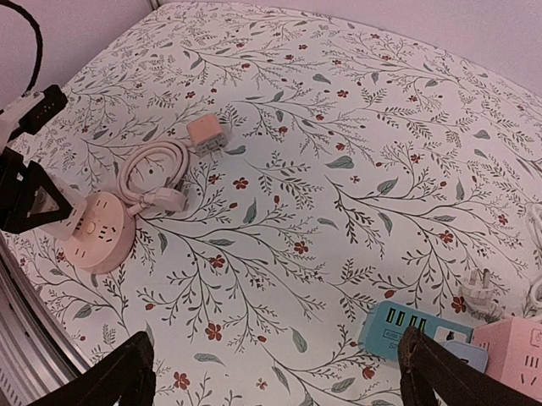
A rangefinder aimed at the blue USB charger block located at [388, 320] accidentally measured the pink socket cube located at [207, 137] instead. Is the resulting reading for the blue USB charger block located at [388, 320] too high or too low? too high
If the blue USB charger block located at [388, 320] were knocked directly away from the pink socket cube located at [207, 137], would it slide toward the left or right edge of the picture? right
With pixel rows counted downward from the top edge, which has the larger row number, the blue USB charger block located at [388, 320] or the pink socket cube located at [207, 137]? the blue USB charger block
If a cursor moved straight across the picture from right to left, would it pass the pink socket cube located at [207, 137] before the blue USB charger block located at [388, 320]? no
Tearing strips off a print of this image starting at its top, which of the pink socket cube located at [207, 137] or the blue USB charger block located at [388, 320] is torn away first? the pink socket cube
